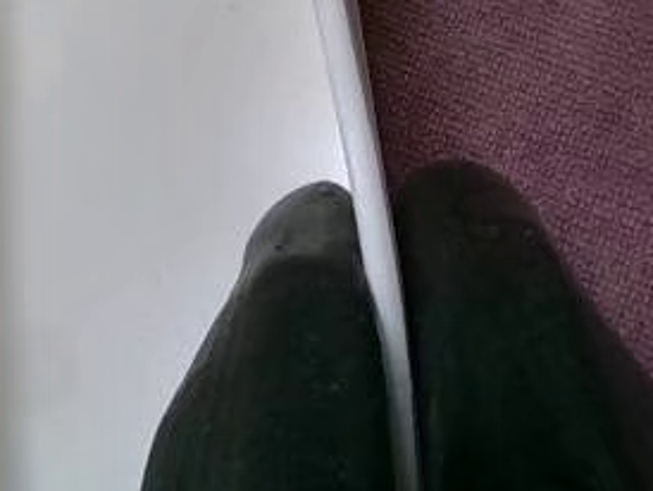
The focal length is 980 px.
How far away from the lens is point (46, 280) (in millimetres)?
140

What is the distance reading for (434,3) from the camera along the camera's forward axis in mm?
130

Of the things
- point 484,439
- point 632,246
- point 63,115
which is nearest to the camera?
point 484,439

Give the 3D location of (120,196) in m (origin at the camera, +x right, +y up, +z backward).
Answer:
(-0.030, 0.007, -0.140)

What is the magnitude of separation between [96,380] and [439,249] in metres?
0.070

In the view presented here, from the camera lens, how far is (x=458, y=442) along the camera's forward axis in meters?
0.064

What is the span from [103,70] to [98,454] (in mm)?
58

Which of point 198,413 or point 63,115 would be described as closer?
point 198,413

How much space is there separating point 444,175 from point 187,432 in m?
0.037

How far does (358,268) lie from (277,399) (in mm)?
15

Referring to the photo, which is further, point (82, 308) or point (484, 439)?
point (82, 308)

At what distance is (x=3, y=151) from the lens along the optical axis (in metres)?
0.149

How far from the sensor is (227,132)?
135 mm

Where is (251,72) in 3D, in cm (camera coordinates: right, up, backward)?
(-1.1, 2.5, -13.6)

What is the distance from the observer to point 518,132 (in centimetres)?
12.3

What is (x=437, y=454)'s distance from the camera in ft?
0.213

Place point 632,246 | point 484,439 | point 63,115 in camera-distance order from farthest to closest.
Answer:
point 63,115 > point 632,246 > point 484,439

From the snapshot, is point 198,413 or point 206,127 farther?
point 206,127

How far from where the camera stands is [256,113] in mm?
134

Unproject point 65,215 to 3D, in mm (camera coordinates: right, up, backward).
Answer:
(-39, 4, -142)

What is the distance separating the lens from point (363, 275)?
75mm

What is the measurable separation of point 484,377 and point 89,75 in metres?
0.103
